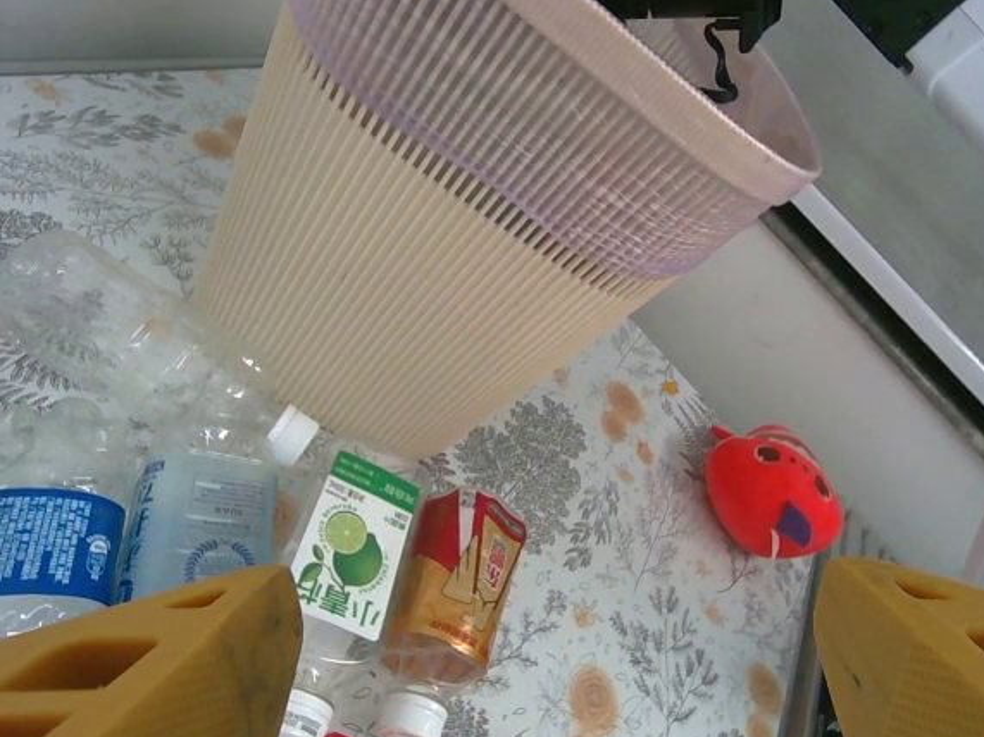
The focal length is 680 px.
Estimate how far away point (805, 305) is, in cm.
79.2
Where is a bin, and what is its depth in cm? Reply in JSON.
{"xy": [398, 257], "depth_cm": 30.9}
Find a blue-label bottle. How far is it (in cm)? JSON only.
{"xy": [52, 550], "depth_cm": 25.4}
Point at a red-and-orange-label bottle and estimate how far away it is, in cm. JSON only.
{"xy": [459, 577], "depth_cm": 35.4}
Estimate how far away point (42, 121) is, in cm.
43.2
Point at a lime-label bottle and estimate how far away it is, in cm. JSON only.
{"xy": [354, 546], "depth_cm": 34.7}
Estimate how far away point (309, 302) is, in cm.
34.0
